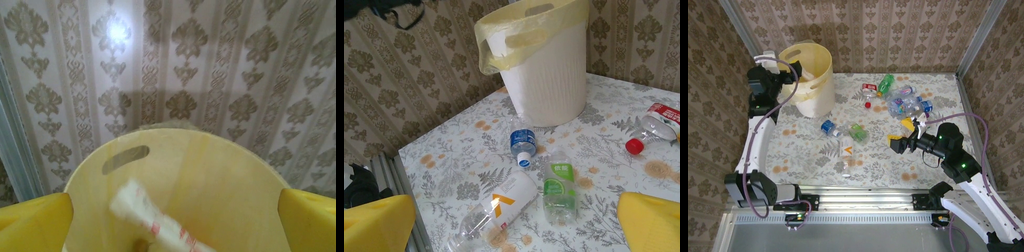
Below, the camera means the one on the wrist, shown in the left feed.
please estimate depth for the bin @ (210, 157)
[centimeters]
34.9 centimeters.

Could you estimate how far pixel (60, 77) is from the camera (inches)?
15.6 inches.

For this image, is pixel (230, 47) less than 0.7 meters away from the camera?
Yes.

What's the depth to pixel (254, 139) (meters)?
0.507 meters.

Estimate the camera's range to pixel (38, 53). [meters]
0.371 meters.

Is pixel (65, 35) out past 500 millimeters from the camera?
No.

